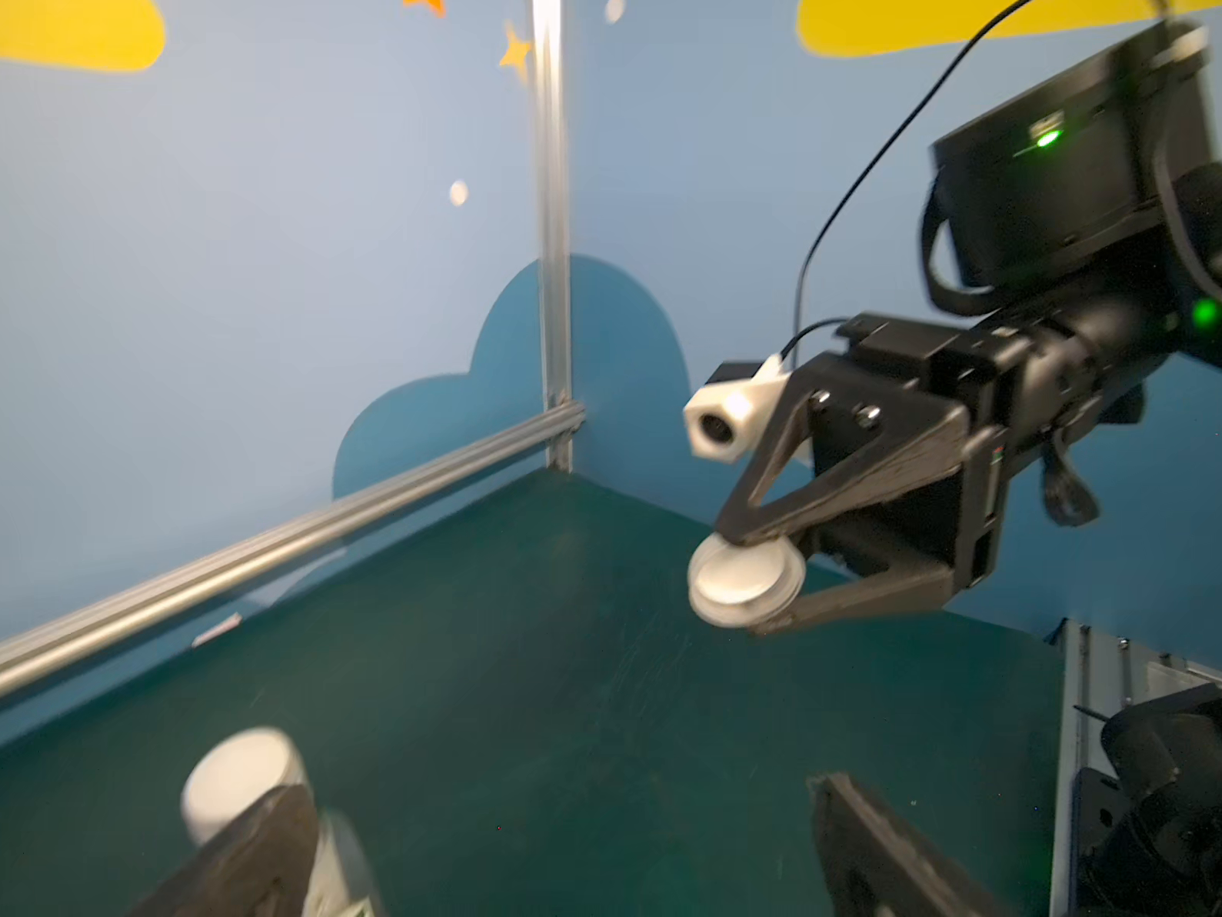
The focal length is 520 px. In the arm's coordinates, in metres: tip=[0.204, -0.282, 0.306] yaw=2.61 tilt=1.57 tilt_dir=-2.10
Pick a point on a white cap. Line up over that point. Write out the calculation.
White cap: at (254, 761)
Spot straight below the gripper: below the image
Offset right in the image ≈ -0.125 m
Offset up in the image ≈ 0.077 m
Image right, in the arm's axes = (cos(yaw), sin(yaw)) = (cos(2.61), sin(2.61)) = (-0.862, 0.507)
Image up, in the arm's axes = (-sin(yaw), cos(yaw)) = (-0.507, -0.862)
Move = offset right × image right + offset up × image up = -0.125 × (-0.862, 0.507) + 0.077 × (-0.507, -0.862) = (0.069, -0.130) m
Goal = tip + move = (0.204, -0.282) + (0.069, -0.130) = (0.273, -0.412) m
Length of the move = √(0.069² + (-0.130)²) = 0.147 m
Lined up already (within 0.02 m)? 0.147 ≥ 0.02, so no
